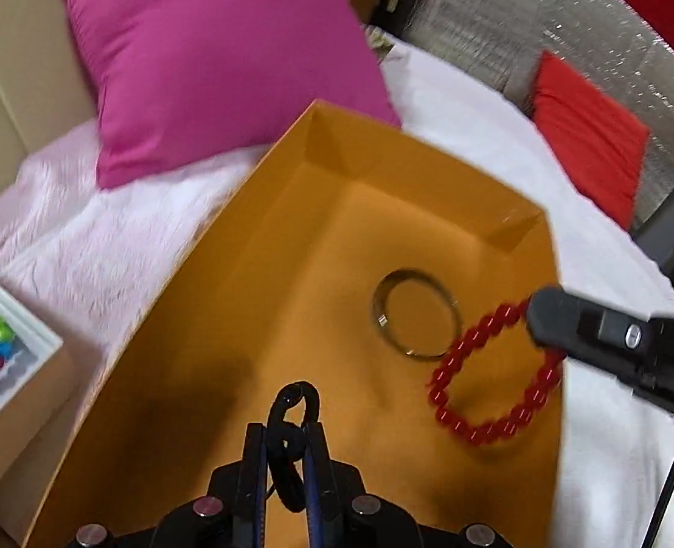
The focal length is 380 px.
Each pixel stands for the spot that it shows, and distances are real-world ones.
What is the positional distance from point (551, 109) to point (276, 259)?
3.049 ft

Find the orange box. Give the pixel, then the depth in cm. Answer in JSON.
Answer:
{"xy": [218, 310], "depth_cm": 19.5}

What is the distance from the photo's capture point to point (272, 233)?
24.1 cm

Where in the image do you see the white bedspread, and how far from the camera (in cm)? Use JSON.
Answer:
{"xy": [85, 248], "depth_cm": 20.5}

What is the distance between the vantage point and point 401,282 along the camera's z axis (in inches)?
9.72

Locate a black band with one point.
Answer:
[291, 407]

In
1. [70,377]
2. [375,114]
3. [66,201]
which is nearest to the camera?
[70,377]

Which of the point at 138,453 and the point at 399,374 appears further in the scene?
the point at 399,374

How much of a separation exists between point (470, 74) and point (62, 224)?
1086 millimetres

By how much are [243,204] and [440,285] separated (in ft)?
0.465

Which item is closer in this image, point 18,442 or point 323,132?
point 18,442

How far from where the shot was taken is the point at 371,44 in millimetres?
481

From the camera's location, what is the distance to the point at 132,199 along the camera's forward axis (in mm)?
244

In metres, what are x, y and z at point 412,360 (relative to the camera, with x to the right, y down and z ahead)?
(0.045, 0.049, 0.213)

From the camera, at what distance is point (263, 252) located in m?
0.229

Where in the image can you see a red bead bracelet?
[491, 377]

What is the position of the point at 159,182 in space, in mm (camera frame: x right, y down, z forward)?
(-135, -76, 263)

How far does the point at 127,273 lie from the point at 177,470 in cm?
12.7

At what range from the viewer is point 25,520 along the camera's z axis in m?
0.101

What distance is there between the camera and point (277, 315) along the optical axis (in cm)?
20.5

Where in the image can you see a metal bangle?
(415, 313)

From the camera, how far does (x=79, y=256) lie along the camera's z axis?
0.201 m
